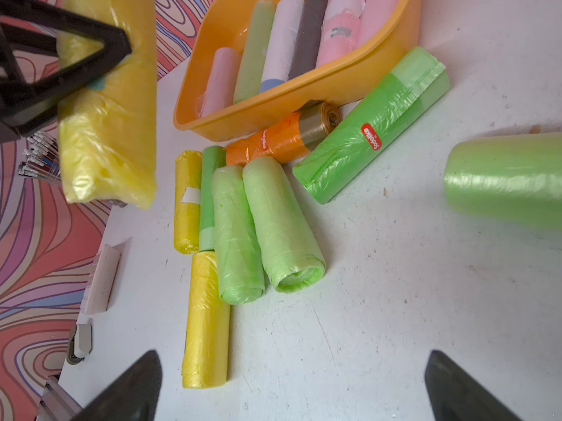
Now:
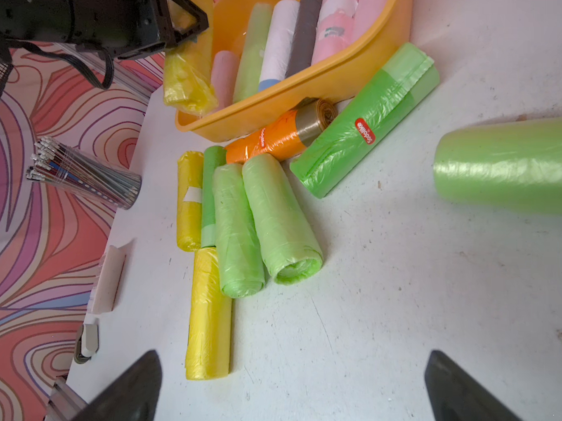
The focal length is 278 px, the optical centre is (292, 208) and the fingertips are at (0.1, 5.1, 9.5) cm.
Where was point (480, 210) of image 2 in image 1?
[490, 223]
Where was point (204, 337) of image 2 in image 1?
[201, 345]
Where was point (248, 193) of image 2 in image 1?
[248, 197]
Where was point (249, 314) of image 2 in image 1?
[248, 321]
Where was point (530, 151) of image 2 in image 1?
[548, 166]
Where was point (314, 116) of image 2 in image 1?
[319, 120]
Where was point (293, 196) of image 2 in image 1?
[295, 201]
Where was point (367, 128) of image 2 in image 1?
[374, 134]
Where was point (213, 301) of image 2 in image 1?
[212, 307]
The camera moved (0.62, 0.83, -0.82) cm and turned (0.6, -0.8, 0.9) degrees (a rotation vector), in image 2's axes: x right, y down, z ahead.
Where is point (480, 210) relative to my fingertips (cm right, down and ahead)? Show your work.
Same point in image 1: (490, 223)
Lens distortion: small
Corrected for the turn = (490, 223) rotated by (-0.6, 0.8, -0.9) degrees = (496, 223)
Shift in x = 496 - 480 = 16 px
Pixels from centre = 496 - 292 = 204 px
Depth = (focal length * move right - pixels from centre * move ahead) / shift = (278 * 0.62 - 204 * (-0.82)) / 16 = (172.36 - (-167.28)) / 16 = 339.64 / 16 = 21.2 cm
Right of the camera = (x - centre x) * depth / focal length = (480 - 292) * 21.2 / 278 = 14.3 cm
Down from the camera = (y - centre y) * depth / focal length = (210 - 208) * 21.2 / 278 = 0.2 cm
Offset = (right, down, depth) - fingertips = (14.3, 0.2, 21.2) - (0.1, 5.1, 9.5) = (14.2, -4.9, 11.7) cm
Between the fingers? no
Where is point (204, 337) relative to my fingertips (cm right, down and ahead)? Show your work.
Same point in image 1: (201, 345)
Lens distortion: small
Corrected for the turn = (201, 345) rotated by (-0.6, 0.8, -0.9) degrees = (207, 349)
Shift in y = 349 - 337 = 12 px
Pixels from centre = 349 - 208 = 141 px
Depth = (focal length * move down - pixels from centre * move ahead) / shift = (278 * 0.83 - 141 * (-0.82)) / 12 = (230.74 - (-115.62)) / 12 = 346.36 / 12 = 28.9 cm
Right of the camera ≈ -9.2 cm
Down from the camera ≈ 12.6 cm
Offset = (right, down, depth) - fingertips = (-9.2, 12.6, 28.9) - (0.1, 5.1, 9.5) = (-9.3, 7.5, 19.4) cm
Between the fingers? no
